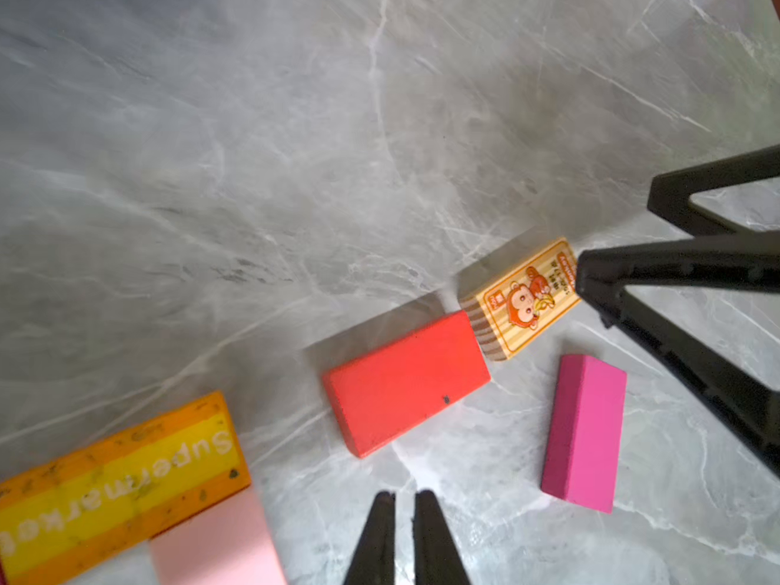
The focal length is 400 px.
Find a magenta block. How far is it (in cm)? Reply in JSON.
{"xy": [580, 468], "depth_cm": 17.0}
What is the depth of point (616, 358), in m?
0.209
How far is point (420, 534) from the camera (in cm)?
7.8
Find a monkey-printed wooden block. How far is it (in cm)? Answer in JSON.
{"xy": [525, 299], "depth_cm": 17.2}
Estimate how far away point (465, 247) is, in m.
0.183
